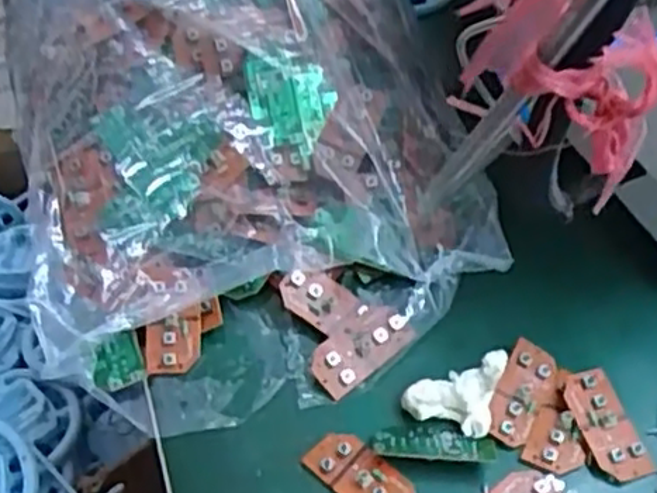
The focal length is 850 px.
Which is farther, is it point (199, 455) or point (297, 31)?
point (297, 31)

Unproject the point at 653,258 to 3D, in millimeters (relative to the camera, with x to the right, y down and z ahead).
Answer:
(183, 8, 483)

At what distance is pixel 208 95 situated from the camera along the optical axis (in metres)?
0.50

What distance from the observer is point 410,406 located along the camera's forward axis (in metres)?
0.43

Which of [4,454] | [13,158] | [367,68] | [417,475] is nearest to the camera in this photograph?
[417,475]

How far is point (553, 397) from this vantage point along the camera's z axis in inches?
17.26

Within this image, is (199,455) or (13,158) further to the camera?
(13,158)

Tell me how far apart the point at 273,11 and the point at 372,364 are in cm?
21.3

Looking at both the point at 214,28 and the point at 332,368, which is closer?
the point at 332,368

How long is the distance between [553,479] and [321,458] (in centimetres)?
11.6

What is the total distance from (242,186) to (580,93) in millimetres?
265

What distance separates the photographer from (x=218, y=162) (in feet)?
1.67

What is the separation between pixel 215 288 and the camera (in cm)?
46.9

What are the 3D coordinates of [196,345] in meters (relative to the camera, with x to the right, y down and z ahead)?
(-0.073, 0.056, 0.471)

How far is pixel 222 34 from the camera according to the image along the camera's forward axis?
51.7 cm

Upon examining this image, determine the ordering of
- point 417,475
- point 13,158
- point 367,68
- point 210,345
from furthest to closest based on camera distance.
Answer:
1. point 13,158
2. point 367,68
3. point 210,345
4. point 417,475

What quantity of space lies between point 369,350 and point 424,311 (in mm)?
37

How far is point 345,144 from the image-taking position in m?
0.52

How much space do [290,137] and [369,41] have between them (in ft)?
0.25

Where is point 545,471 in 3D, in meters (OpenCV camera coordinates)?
(0.109, 0.113, 0.414)

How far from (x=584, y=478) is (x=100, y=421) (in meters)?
0.40

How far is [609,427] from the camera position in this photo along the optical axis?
0.42 meters

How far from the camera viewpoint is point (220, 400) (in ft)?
1.48
